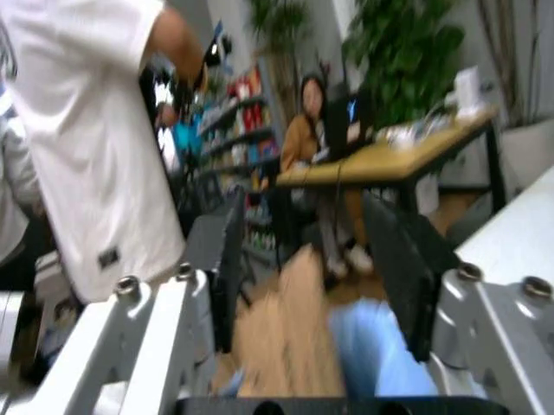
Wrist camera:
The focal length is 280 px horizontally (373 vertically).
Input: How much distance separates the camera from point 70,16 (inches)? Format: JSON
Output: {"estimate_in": 22.1}
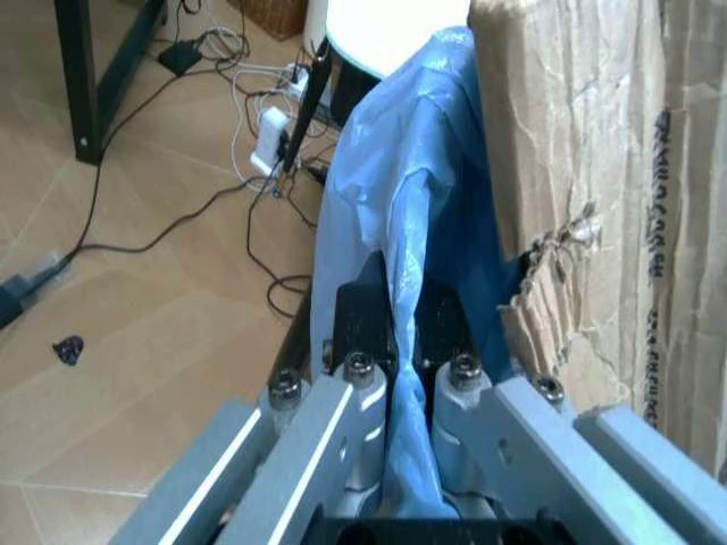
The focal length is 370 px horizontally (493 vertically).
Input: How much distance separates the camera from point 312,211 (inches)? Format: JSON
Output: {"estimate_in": 51.0}
